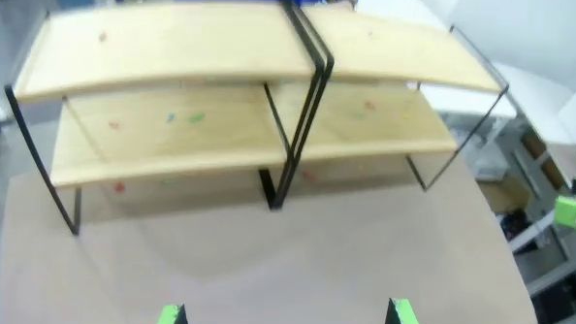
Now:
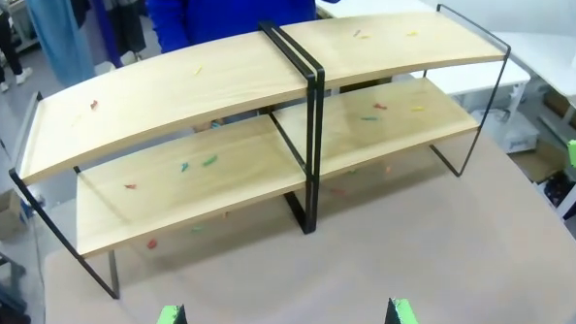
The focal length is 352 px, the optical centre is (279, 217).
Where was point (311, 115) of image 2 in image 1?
[309, 100]
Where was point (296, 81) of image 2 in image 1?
[304, 63]
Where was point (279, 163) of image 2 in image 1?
[264, 137]
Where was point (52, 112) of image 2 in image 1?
[57, 33]
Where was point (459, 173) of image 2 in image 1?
[426, 187]
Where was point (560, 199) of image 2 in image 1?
[514, 234]
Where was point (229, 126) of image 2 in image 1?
[222, 88]
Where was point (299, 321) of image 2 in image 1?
[248, 291]
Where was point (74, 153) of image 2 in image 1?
[74, 81]
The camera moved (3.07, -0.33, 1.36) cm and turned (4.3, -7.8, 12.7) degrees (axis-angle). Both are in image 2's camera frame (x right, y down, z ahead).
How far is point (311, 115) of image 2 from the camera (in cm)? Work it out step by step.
In image 1: (309, 100)
Lens distortion: small
Without the rotation = (309, 100) rotated by (-4.3, 7.8, -12.7) degrees = (333, 118)
Shift in x = 333 - 311 = 22 px
Pixels from centre = 333 - 279 = 54 px
Depth = (focal length * move right - pixels from centre * move ahead) / shift = (352 * 3.07 - 54 * 1.36) / 22 = (1080.64 - 73.44) / 22 = 1007.2 / 22 = 45.8 cm
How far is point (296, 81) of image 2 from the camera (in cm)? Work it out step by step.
In image 1: (304, 63)
Lens distortion: too large to triangulate
Depth by eye ~ 43.7 cm
